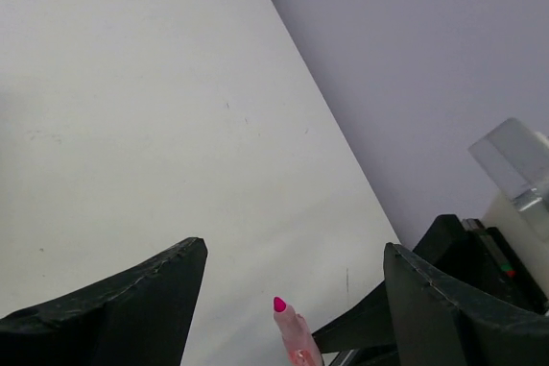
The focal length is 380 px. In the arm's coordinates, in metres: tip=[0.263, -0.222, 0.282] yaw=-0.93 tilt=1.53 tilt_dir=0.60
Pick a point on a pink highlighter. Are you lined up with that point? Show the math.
Pink highlighter: pixel (303, 353)
Going straight down, the gripper lands at: (67, 364)
Error right in the picture ~ 0.058 m
Error up in the picture ~ -0.019 m, ignoring height (the point only appears above the landing spot because of the viewpoint)
Picture right, in the arm's axes = (cos(yaw), sin(yaw)) = (cos(-0.93), sin(-0.93)) = (0.598, -0.802)
Picture up, in the arm's axes = (-sin(yaw), cos(yaw)) = (0.802, 0.598)
Move = error right * picture right + error up * picture up = 0.058 * (0.598, -0.802) + (-0.019) * (0.802, 0.598) = (0.019, -0.058) m
New position = tip + move = (0.263, -0.222) + (0.019, -0.058) = (0.282, -0.280) m
Distance to move = sqrt(0.019**2 + (-0.058)**2) = 0.061 m
Lined up (within 0.02 m)? 0.061 >= 0.02, so no
